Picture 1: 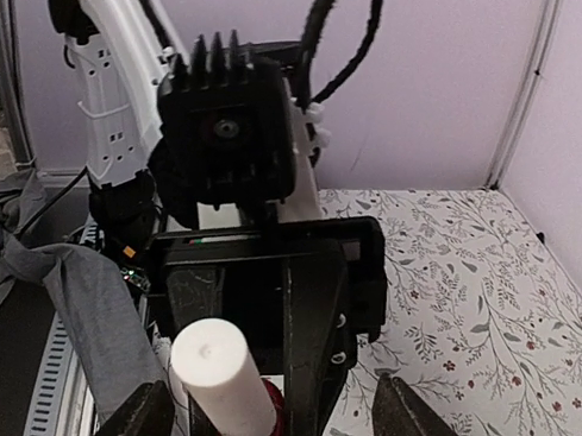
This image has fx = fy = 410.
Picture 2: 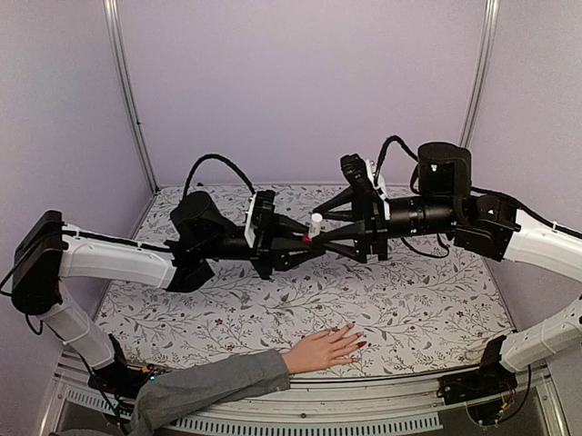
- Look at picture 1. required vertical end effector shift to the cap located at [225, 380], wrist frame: up by 1 inch
